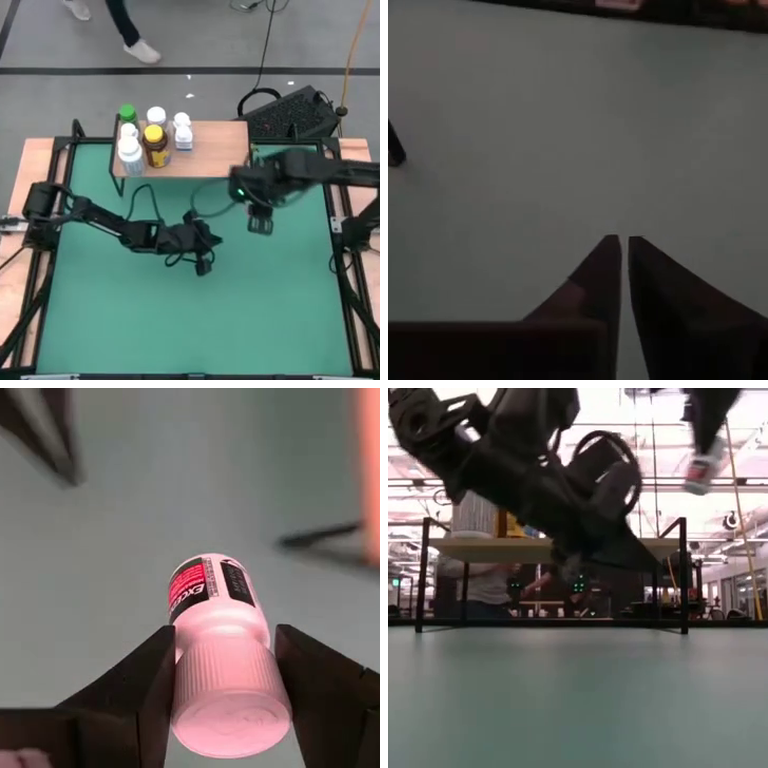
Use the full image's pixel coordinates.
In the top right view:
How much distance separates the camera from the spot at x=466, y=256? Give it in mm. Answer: Somewhere near 205 millimeters.
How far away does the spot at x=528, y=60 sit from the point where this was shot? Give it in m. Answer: About 0.358 meters.
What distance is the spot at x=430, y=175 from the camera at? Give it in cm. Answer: Its depth is about 25.2 centimeters.
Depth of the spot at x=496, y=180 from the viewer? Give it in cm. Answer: 24.7 centimeters or so.
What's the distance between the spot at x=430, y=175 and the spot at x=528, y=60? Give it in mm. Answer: Roughly 173 millimeters in a straight line.
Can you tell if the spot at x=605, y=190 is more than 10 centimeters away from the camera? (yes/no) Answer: yes
